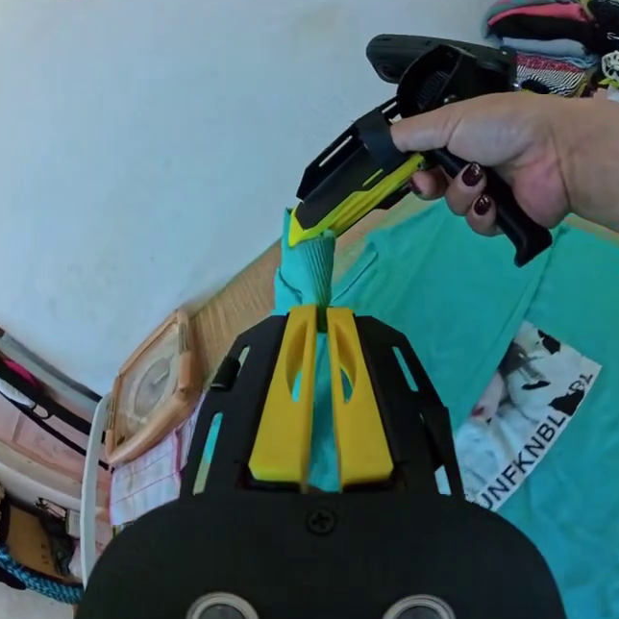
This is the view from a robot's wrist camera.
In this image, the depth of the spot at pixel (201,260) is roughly 111 cm.
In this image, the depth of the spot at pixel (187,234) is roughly 102 cm.
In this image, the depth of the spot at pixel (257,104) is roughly 85 cm.
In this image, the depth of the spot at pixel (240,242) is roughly 115 cm.
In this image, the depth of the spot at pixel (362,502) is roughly 5 cm.
